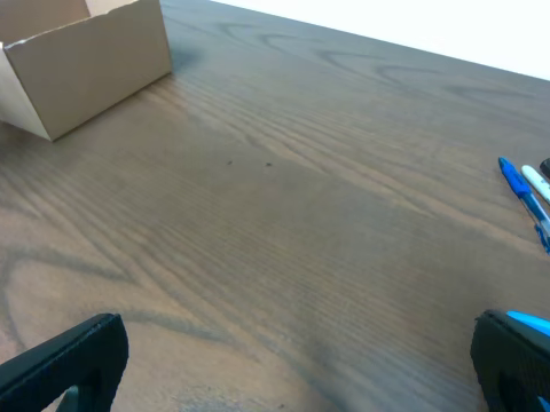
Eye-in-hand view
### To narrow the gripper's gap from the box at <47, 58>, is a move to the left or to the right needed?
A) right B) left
B

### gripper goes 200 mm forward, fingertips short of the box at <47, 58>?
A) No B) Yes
B

